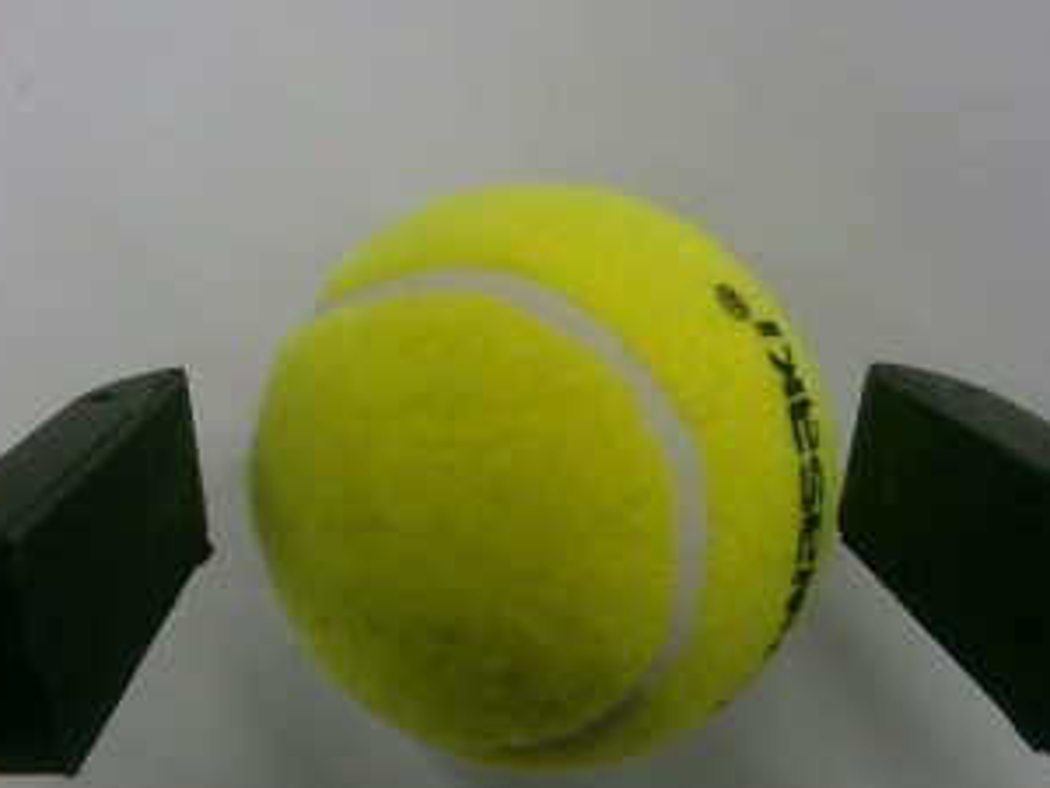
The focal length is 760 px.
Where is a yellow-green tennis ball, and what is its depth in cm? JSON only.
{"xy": [544, 460], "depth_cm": 6.7}
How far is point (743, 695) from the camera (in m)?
0.120
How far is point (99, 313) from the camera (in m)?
0.140
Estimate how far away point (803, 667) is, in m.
0.120
